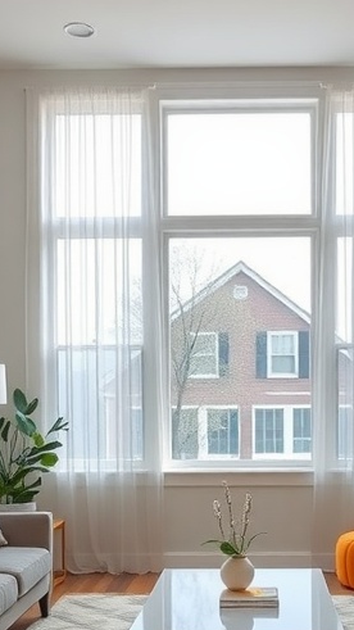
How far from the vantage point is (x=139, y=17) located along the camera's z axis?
6.06 metres

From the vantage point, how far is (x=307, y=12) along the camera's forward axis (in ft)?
19.5

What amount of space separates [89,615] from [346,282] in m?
2.90

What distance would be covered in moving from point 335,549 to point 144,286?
224 cm

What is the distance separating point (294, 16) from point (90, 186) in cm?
182

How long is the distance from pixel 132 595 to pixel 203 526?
102cm

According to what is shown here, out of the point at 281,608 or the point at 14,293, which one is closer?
the point at 281,608

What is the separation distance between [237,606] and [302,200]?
12.0 ft

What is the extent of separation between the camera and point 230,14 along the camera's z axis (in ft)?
19.7

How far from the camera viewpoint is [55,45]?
6588mm

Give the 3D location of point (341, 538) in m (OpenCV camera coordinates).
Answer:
(1.04, 1.41, 6.02)

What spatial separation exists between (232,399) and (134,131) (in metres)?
1.97

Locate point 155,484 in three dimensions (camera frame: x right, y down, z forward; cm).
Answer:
(-15, 117, 669)

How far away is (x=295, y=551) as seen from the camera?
6.65m

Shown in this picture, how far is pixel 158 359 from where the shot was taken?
22.3 feet

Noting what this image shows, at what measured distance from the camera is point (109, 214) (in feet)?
22.7

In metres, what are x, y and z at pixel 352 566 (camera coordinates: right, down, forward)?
(1.07, 1.54, 5.81)

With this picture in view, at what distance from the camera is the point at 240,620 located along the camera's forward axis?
149 inches

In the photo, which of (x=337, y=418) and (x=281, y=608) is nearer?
(x=281, y=608)

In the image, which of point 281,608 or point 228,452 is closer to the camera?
point 281,608

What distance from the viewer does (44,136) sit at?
702cm
